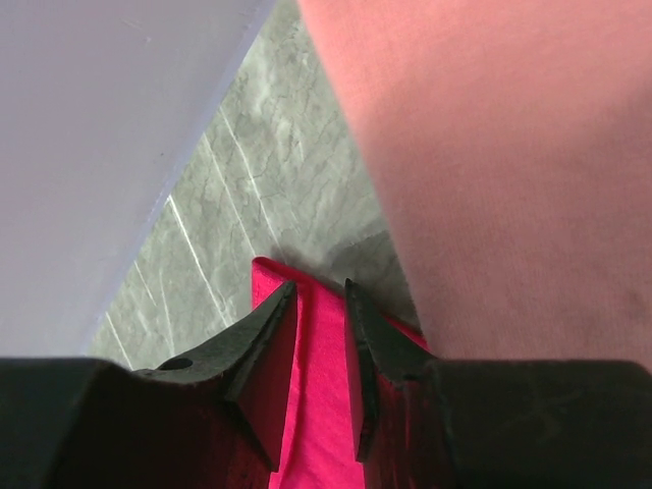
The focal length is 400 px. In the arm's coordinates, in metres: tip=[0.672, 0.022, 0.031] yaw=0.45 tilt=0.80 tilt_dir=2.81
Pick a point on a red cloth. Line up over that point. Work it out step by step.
Red cloth: pixel (318, 458)
Where the gripper would land: (329, 286)
Gap right in the image: about -0.008 m
Gap up in the image: about -0.095 m
Image right, in the arm's axes = (cos(yaw), sin(yaw)) = (cos(0.45), sin(0.45)) = (0.900, 0.435)
Image up, in the arm's axes = (-sin(yaw), cos(yaw)) = (-0.435, 0.900)
Move = gap right * image right + gap up * image up = -0.008 * (0.900, 0.435) + (-0.095) * (-0.435, 0.900) = (0.034, -0.089) m
Target = tip + move = (0.672, 0.022) + (0.034, -0.089) = (0.706, -0.067) m
Length of the move = sqrt(0.034^2 + (-0.089)^2) = 0.095 m
Lined up to begin with (within 0.02 m)? 0.095 >= 0.02, so no
